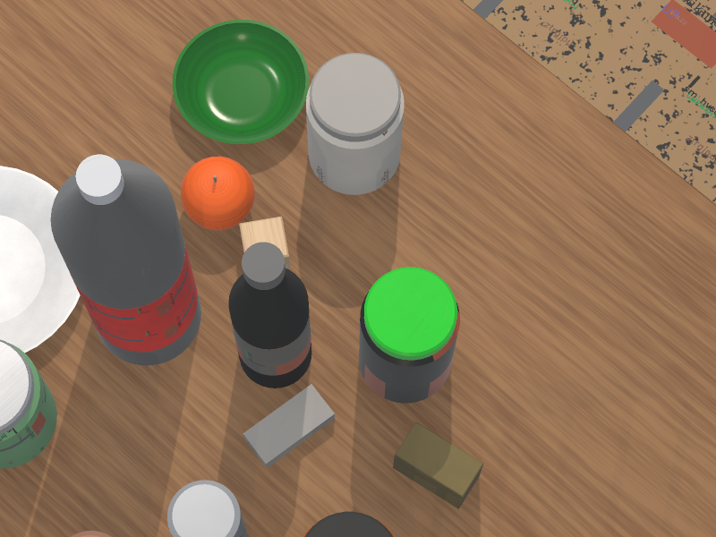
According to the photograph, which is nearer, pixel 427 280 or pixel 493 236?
pixel 427 280

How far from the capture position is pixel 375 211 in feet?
4.877

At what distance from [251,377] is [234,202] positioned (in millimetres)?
143

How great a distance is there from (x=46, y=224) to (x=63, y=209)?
0.264 meters

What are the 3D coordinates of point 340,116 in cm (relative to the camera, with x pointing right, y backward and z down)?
(-1.4, -137.6, -11.9)

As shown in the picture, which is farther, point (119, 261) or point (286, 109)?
point (286, 109)

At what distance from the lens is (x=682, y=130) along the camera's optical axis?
7.284ft

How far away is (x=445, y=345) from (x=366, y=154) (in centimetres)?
18.0

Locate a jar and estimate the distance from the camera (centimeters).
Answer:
[354,123], 137.5 centimeters

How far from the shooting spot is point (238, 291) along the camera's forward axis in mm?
1292

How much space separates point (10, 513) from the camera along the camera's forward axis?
140.2 cm

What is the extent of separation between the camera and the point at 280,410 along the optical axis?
1.414 meters

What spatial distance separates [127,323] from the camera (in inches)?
52.35

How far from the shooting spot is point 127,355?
1.421 metres

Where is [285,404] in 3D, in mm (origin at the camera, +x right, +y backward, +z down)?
(-59, -1415, 109)

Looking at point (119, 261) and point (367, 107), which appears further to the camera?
point (367, 107)

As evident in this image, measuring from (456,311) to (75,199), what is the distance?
30.3cm

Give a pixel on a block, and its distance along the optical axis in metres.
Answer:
[289,426], 1.410 metres

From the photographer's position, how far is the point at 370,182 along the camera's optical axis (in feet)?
4.800
